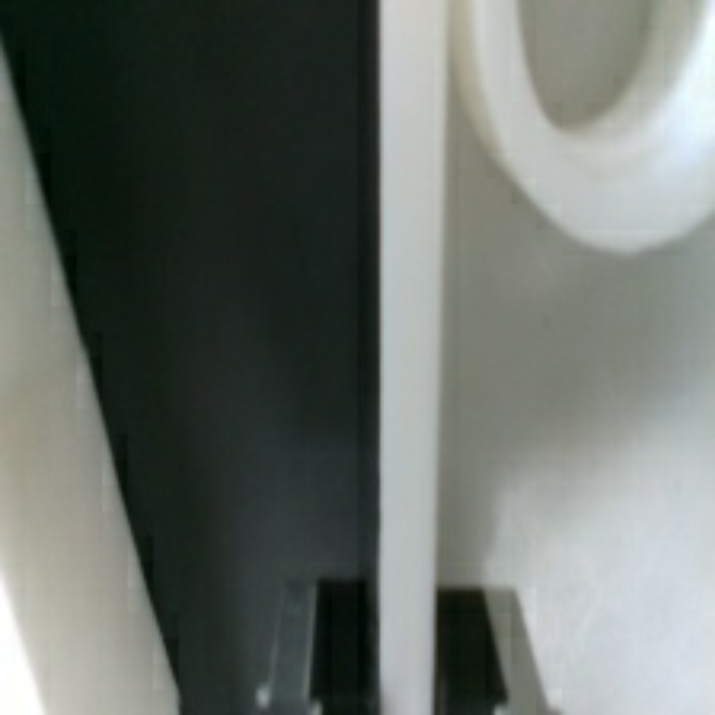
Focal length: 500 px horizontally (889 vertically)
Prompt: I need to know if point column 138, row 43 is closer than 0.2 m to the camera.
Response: Yes

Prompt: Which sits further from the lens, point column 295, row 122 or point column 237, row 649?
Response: Point column 237, row 649

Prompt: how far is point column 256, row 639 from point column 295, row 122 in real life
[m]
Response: 0.065 m

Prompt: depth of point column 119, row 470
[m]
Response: 0.108 m

